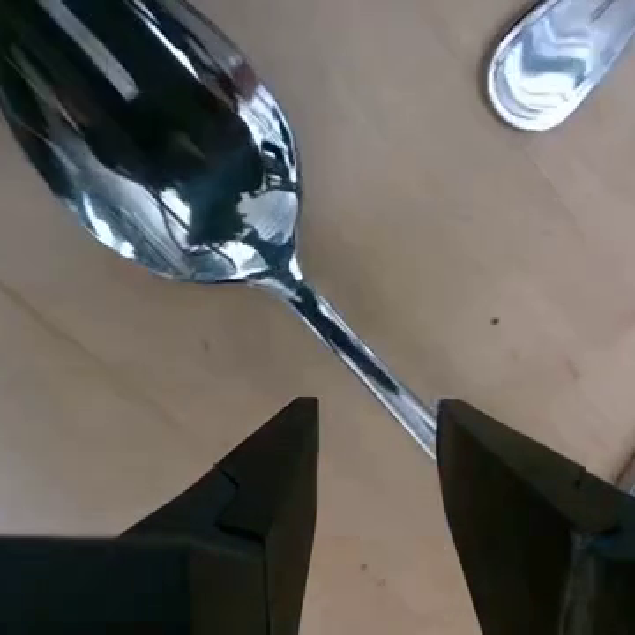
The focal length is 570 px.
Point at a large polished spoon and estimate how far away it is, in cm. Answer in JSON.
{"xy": [140, 108], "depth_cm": 9.1}
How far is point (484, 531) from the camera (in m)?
0.08
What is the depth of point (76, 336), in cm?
11.8
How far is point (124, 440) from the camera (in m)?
0.13
